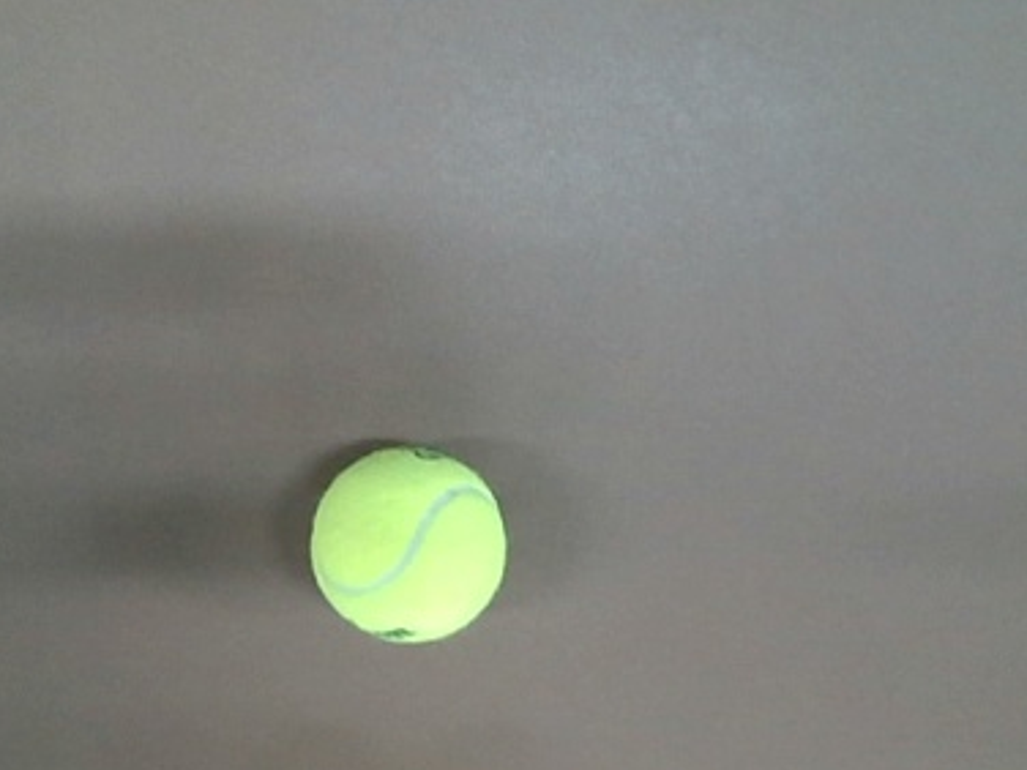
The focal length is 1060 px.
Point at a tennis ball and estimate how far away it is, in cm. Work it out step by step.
Location: (408, 547)
Edges: (312, 544), (503, 544)
Span in pixels = 503 − 312 = 191 px
True span ≈ 6.6 cm
Depth = focal length × true span / span in pixels = 1060 × 6.6 / 191 = 36.6 cm
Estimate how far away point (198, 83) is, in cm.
36.2
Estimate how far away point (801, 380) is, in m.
0.40
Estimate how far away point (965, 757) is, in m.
0.45
